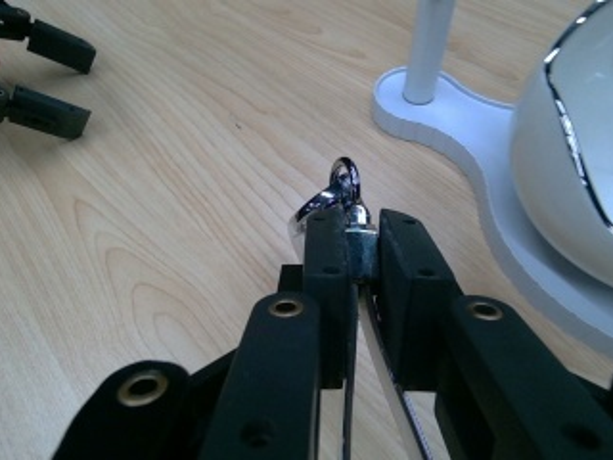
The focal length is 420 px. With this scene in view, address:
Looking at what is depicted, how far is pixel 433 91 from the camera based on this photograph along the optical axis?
25.7 cm

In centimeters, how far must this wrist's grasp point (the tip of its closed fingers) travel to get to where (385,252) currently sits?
1.8

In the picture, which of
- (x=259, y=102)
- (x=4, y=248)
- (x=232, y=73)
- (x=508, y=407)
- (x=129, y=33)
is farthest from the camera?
(x=129, y=33)

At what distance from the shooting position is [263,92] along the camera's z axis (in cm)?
29.8

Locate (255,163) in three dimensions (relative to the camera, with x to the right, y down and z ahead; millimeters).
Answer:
(-31, -41, 259)

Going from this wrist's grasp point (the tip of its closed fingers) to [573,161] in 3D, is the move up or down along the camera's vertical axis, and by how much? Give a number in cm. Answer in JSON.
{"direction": "up", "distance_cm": 3.0}

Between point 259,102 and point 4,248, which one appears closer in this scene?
point 4,248

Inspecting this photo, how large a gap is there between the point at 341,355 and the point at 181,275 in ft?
0.503

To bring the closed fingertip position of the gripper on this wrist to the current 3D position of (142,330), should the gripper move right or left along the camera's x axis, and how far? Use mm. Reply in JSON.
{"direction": "left", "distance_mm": 92}

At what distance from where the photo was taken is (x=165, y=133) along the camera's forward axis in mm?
281

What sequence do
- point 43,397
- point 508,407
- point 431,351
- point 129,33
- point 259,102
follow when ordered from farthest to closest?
point 129,33 > point 259,102 > point 43,397 > point 431,351 > point 508,407

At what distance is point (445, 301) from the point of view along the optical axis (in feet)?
0.252

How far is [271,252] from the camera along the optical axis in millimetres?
222

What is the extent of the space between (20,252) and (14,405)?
85mm

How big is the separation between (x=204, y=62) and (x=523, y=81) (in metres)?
0.238

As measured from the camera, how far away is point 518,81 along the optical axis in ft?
0.945

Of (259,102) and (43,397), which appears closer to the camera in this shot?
(43,397)

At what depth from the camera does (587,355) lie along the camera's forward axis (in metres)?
0.179

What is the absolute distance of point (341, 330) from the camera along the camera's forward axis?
81 millimetres

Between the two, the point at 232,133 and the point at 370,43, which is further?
the point at 370,43

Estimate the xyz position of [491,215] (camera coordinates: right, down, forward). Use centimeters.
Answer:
(9.5, -0.7, 20.9)

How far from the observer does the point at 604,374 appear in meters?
0.174

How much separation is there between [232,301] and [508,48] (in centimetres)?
27.8

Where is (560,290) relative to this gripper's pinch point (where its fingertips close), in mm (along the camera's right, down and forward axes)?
(101, 21, 70)

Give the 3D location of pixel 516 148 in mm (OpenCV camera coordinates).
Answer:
(88, -34, 169)

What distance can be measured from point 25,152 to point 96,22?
0.158 m

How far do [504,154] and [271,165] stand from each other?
0.137 m
